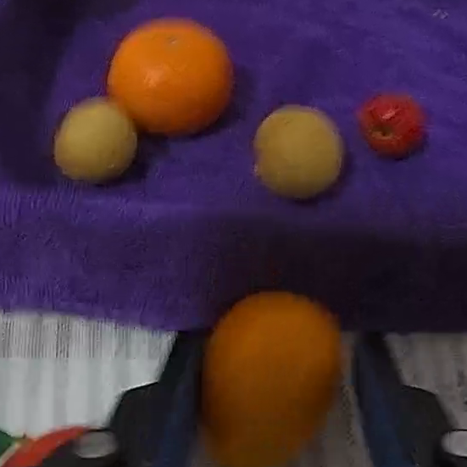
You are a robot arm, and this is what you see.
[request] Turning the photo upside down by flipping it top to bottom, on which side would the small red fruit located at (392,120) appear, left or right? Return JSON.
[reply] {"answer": "right"}
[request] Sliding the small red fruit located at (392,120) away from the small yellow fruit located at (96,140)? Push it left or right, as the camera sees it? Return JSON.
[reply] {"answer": "right"}
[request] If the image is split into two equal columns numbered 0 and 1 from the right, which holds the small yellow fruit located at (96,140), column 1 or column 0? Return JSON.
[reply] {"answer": "column 1"}
